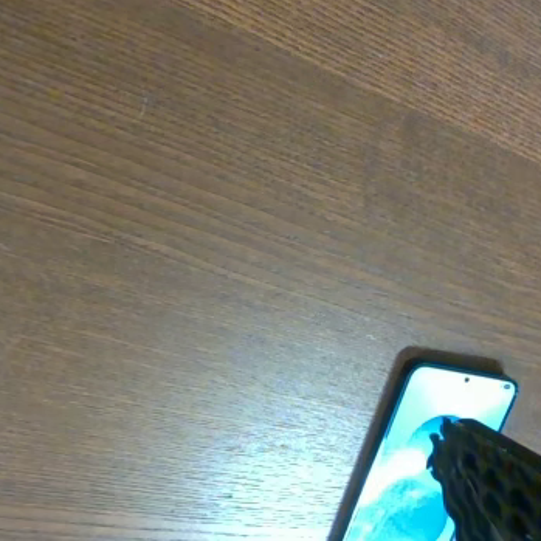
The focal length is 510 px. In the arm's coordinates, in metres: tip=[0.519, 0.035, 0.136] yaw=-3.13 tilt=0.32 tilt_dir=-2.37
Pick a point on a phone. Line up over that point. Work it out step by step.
Phone: at (397, 510)
Going straight down, the gripper lands at: (140, 263)
Offset right in the picture ≈ 0.148 m
Offset up in the picture ≈ -0.159 m
Picture right, in the arm's axes = (cos(yaw), sin(yaw)) = (cos(-3.13), sin(-3.13)) = (-1.000, -0.012)
Picture up, in the arm's axes = (-sin(yaw), cos(yaw)) = (0.012, -1.000)
Move = offset right × picture right + offset up × picture up = 0.148 × (-1.000, -0.012) + (-0.159) × (0.012, -1.000) = (-0.150, 0.157) m
Goal = tip + move = (0.519, 0.035) + (-0.150, 0.157) = (0.369, 0.192) m
Distance to move = √((-0.150)² + 0.157²) = 0.217 m
Lined up to begin with (within 0.02 m)? 0.217 ≥ 0.02, so no
